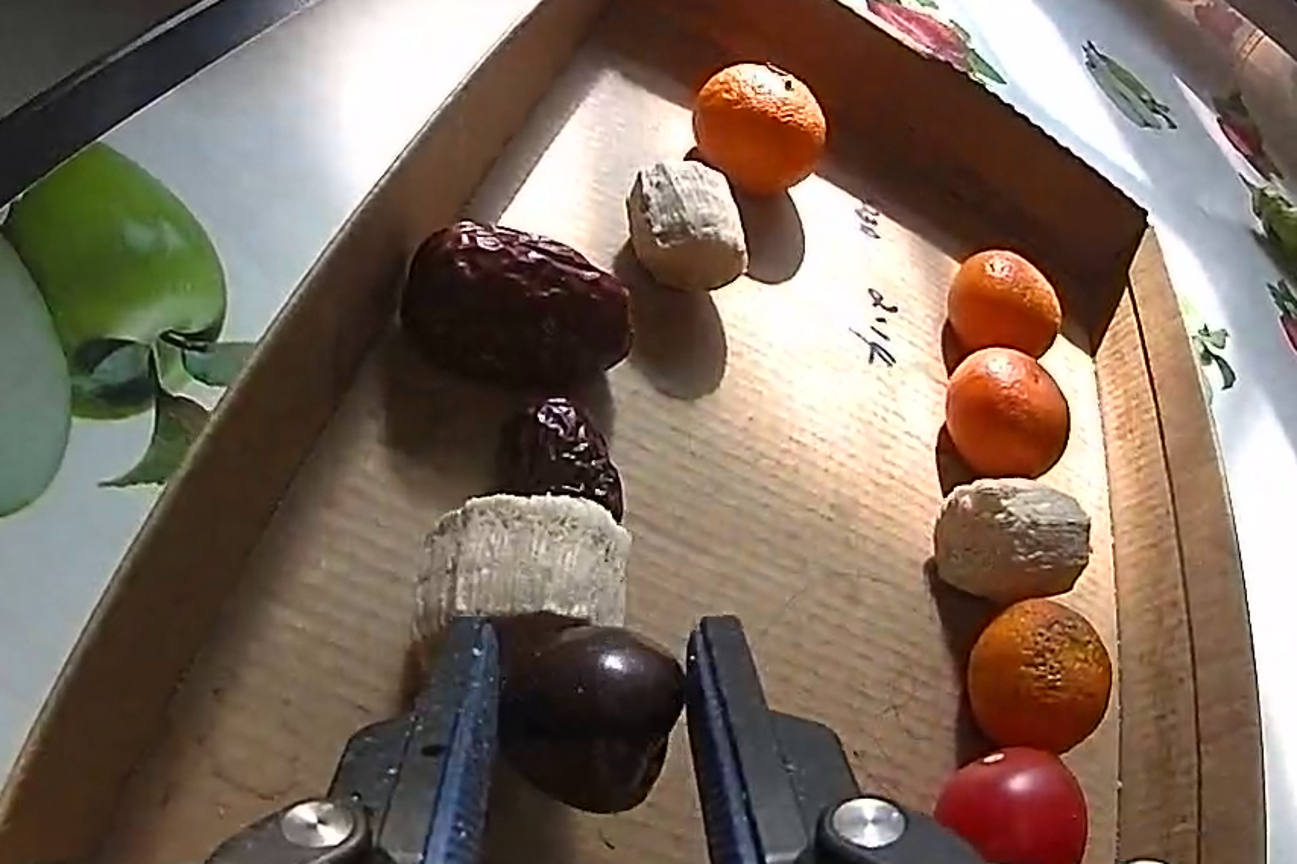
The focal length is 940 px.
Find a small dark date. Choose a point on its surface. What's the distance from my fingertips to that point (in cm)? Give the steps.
Where the fingertips would meet: pixel (593, 643), depth ≈ 13.1 cm
Small dark date: pixel (561, 453), depth ≈ 15.5 cm
Forward = object depth − fingertip depth = 15.5 − 13.1 = 2.4 cm
Right of the fingertips ≈ -0.5 cm
Down from the fingertips ≈ -2.6 cm
Straight-line distance = √(forward² + right² + down²) = √(2.4² + (-0.5)² + (-2.6)²) = 3.6 cm
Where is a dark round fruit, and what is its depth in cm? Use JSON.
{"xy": [599, 720], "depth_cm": 10.9}
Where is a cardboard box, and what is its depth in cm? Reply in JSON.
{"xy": [902, 90], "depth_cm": 27.3}
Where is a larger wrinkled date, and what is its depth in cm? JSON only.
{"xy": [515, 304], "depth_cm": 16.5}
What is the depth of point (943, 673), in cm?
17.8
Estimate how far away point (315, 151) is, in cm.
18.5
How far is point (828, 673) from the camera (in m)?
0.17
